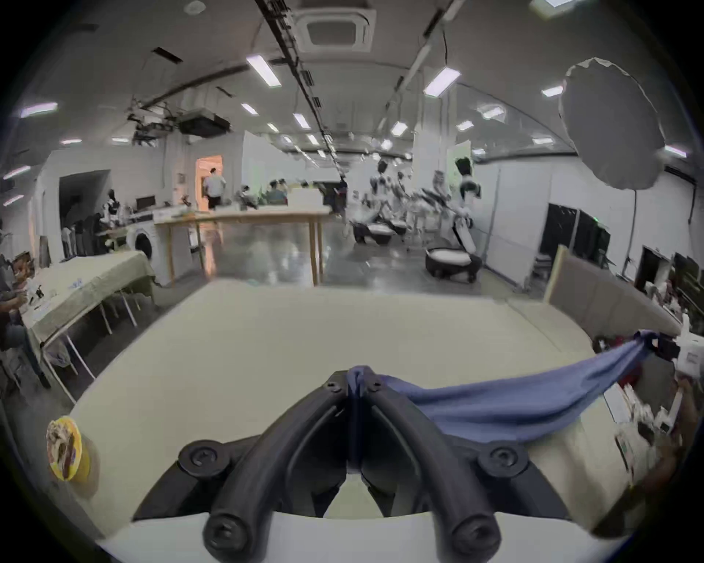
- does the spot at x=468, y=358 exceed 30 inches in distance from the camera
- no
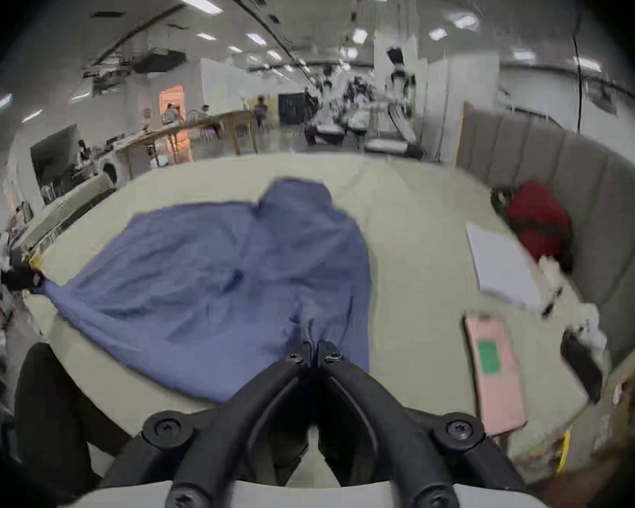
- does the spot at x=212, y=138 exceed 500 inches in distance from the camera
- no
